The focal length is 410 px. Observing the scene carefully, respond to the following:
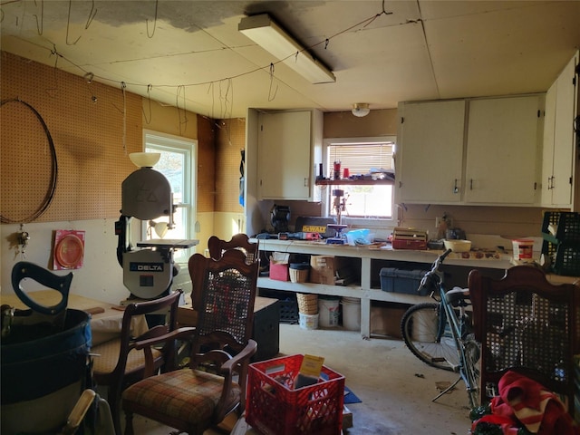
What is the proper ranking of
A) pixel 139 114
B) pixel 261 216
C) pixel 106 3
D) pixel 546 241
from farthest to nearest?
pixel 261 216
pixel 139 114
pixel 546 241
pixel 106 3

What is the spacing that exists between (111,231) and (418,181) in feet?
9.78

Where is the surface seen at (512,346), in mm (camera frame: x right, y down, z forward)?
(977, 567, 1781)

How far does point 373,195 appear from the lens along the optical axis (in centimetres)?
462

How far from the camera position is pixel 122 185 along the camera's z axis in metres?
2.90

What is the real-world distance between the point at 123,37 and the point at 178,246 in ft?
4.55

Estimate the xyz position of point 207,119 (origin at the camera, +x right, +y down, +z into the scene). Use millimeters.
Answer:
(-1042, -1235, 5098)

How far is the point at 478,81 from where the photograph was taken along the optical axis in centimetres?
330

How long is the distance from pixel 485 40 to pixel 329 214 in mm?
2683

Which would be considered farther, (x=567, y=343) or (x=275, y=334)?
(x=275, y=334)

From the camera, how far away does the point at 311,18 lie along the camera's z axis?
7.29 feet

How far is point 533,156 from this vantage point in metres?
3.65

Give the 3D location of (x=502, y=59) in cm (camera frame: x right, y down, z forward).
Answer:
(146, -109, 279)

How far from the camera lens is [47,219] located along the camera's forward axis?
319cm

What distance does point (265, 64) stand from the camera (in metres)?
3.03

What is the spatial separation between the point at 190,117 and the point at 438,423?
13.0 ft

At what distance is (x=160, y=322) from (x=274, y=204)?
2.34 metres

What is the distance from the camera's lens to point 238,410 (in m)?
2.06

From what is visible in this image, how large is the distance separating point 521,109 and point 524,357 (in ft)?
8.91

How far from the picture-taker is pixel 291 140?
4.49m

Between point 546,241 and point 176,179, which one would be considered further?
point 176,179

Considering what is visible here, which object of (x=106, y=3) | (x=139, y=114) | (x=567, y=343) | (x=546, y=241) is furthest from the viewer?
(x=139, y=114)

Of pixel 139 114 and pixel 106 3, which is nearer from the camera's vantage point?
pixel 106 3
